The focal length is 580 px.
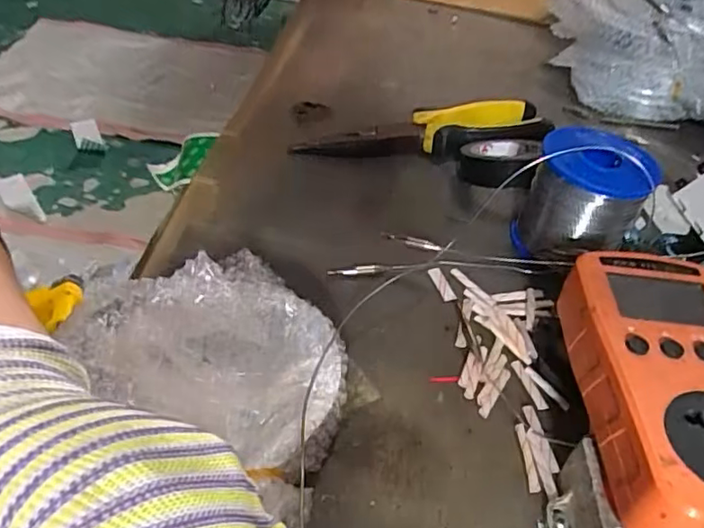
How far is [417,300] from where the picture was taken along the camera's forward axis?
32.0cm

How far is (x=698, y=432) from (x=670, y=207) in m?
0.196

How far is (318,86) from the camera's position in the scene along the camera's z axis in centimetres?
54.5

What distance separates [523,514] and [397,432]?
62 mm

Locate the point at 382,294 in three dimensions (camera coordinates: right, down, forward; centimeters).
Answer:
(1.7, 1.7, 31.5)

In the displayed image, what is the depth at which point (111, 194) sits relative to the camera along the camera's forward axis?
60.43 inches

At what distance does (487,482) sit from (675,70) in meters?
0.393

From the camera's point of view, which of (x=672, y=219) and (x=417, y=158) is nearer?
(x=672, y=219)

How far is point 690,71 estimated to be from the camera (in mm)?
463

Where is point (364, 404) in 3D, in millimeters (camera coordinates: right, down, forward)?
(6, 65, 264)

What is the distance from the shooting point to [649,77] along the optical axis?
477 mm

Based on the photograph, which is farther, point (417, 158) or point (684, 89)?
point (684, 89)

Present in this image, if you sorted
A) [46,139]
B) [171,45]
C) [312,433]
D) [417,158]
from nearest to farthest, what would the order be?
[312,433]
[417,158]
[46,139]
[171,45]

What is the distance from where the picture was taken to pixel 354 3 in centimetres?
63.1

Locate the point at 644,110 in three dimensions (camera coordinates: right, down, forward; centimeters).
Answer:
(24.6, -12.8, 48.5)

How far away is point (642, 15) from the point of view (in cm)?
46.1

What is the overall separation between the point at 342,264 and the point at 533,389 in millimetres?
122

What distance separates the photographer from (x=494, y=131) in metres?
0.409

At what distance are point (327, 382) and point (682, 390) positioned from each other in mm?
136

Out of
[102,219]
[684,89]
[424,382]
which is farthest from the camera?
[102,219]

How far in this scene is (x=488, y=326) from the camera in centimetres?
30.5

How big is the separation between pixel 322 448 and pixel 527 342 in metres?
0.126

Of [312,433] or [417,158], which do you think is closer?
[312,433]
